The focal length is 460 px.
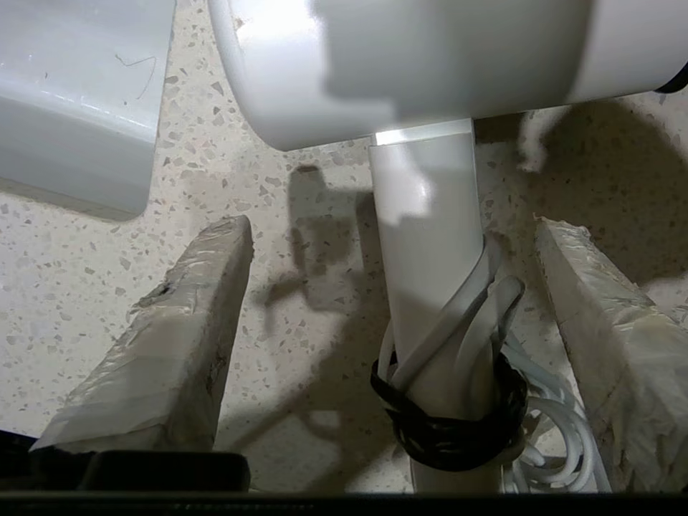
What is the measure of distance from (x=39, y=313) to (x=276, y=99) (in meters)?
0.156

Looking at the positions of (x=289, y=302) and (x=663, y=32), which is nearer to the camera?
(x=663, y=32)

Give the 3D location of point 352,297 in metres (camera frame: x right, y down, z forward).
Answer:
(0.004, 0.016, 0.194)

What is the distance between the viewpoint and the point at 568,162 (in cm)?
17.5

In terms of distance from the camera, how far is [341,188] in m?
0.182

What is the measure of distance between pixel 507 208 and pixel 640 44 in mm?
83

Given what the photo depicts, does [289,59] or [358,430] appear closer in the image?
[289,59]

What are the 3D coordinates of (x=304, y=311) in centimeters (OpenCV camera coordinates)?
(-1.7, 2.3, 19.7)

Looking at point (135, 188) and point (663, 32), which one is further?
point (135, 188)

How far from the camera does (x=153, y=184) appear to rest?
18.5cm

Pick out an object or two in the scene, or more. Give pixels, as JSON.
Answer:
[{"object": "handle", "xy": [423, 236]}]

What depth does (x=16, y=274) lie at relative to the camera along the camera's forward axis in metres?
0.194

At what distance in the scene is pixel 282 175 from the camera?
0.594ft

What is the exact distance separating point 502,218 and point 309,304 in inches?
3.42

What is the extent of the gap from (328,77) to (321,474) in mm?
186

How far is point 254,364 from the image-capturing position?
20.5 cm

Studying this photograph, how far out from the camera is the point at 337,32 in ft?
0.336

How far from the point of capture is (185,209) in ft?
0.607
